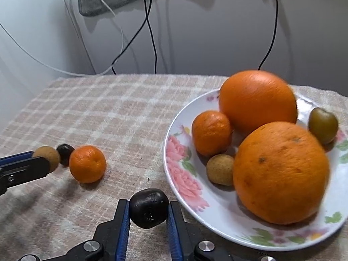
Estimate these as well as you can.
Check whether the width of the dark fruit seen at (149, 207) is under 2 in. Yes
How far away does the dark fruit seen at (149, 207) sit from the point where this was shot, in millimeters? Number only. 112
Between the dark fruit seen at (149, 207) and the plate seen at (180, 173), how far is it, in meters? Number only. 0.050
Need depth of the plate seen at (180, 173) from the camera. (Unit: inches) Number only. 6.1
